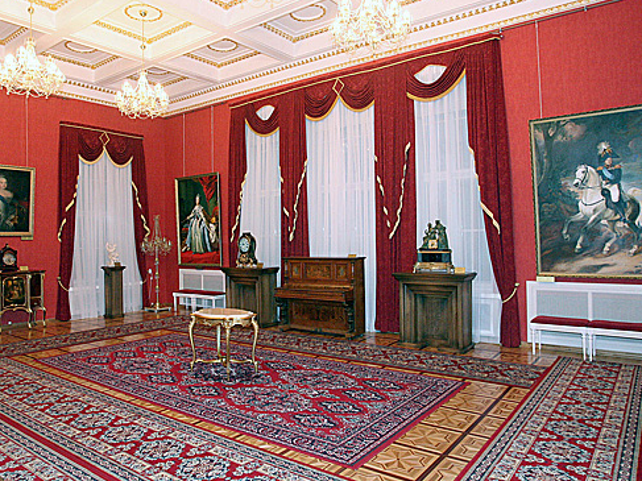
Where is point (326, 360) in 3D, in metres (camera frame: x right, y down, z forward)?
(0.05, 1.56, 6.59)

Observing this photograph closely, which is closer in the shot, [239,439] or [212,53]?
[239,439]

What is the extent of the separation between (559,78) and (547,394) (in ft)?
14.5

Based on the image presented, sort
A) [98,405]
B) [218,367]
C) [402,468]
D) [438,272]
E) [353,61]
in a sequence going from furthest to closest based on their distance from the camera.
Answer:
1. [353,61]
2. [438,272]
3. [218,367]
4. [98,405]
5. [402,468]

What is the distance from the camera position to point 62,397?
16.5 ft

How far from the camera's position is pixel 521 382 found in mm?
5588

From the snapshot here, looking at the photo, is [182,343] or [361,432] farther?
[182,343]

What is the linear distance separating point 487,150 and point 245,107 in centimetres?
512

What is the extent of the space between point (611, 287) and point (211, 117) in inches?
332

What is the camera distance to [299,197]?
377 inches

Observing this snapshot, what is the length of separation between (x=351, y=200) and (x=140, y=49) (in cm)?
497

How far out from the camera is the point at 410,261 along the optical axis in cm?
828

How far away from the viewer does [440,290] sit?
7388 mm

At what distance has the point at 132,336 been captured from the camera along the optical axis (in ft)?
27.1

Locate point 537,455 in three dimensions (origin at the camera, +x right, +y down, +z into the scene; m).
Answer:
(1.55, 1.55, 3.78)

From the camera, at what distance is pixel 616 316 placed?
6736 millimetres

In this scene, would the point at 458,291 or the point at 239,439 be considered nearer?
the point at 239,439

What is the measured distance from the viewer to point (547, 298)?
7.14 metres

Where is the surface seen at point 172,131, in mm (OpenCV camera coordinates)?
(-3723, -2728, 12075)

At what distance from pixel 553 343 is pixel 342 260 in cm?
329

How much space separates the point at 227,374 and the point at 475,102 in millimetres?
5349

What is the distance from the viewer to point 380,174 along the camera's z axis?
8582 millimetres

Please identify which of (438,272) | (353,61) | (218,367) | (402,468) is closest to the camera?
(402,468)
